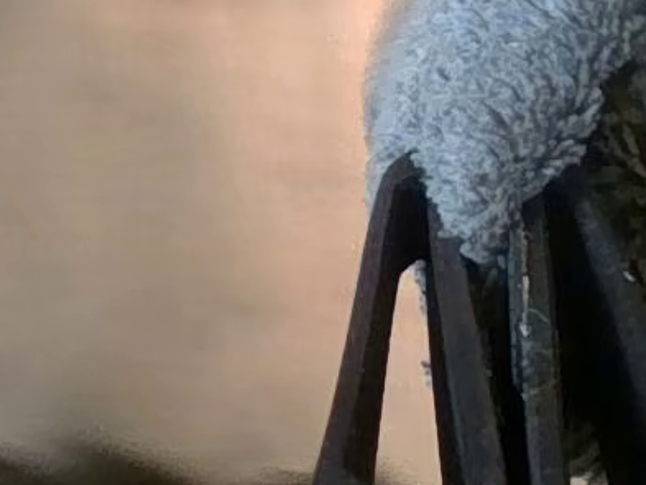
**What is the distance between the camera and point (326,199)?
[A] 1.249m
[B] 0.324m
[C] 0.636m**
B

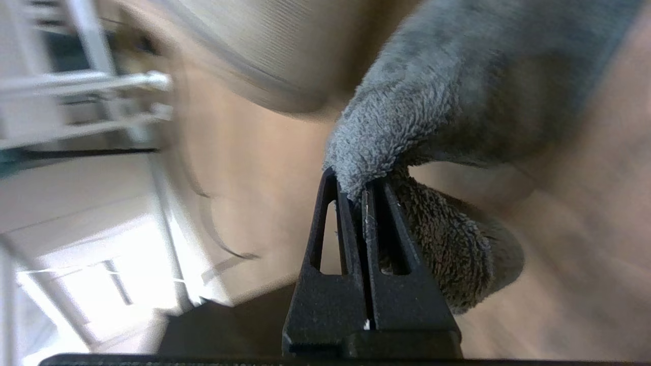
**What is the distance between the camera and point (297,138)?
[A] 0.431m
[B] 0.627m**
A

